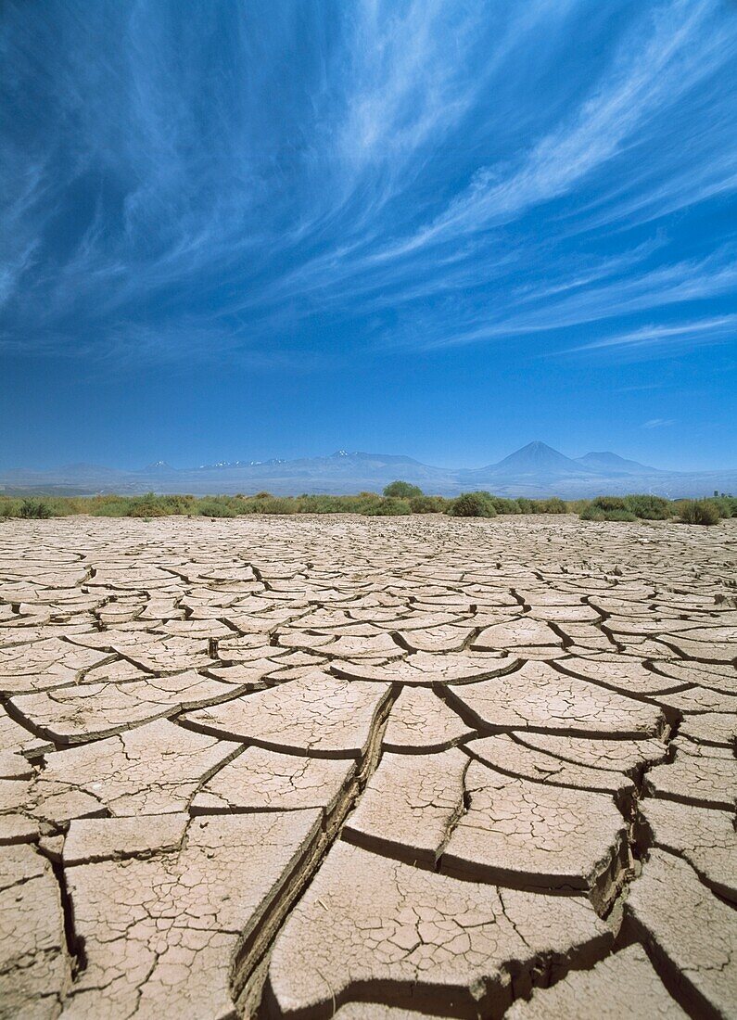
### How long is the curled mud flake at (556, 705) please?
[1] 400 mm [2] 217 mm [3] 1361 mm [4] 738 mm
1

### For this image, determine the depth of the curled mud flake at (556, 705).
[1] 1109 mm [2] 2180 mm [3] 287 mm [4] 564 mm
1

